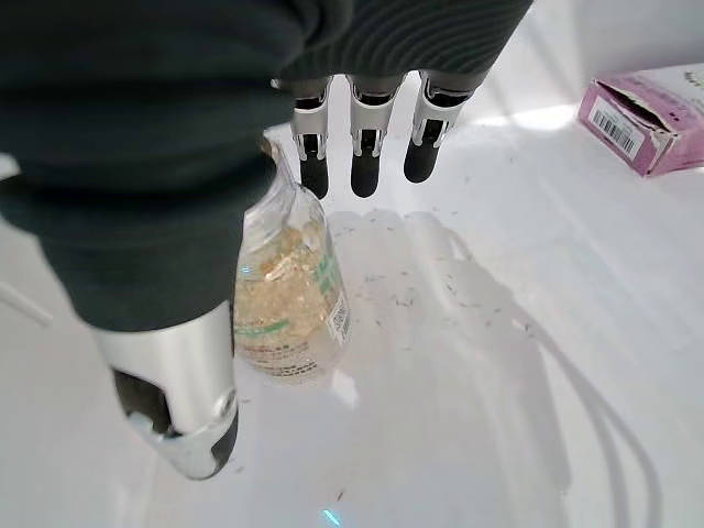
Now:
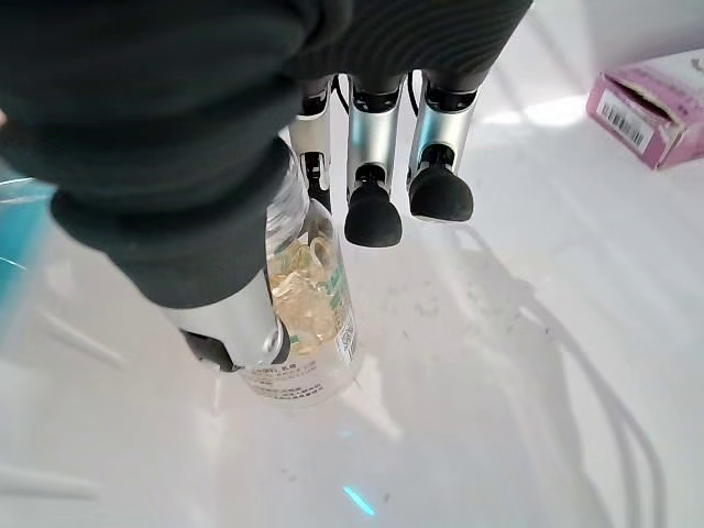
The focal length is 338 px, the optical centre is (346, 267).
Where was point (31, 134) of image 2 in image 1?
on the gripper
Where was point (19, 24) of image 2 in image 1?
on the gripper
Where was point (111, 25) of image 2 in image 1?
on the gripper
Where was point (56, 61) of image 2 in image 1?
on the gripper
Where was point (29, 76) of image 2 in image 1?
on the gripper
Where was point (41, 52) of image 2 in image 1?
on the gripper
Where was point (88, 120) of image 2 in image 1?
on the gripper
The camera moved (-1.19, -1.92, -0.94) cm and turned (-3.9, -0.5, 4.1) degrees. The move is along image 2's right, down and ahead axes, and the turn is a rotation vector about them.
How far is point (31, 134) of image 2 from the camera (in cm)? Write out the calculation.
In image 1: it moves with the camera, so can't triangulate
Depth ≈ 3.6 cm
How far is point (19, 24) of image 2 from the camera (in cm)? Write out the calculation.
In image 1: it moves with the camera, so can't triangulate
Depth ≈ 3.2 cm
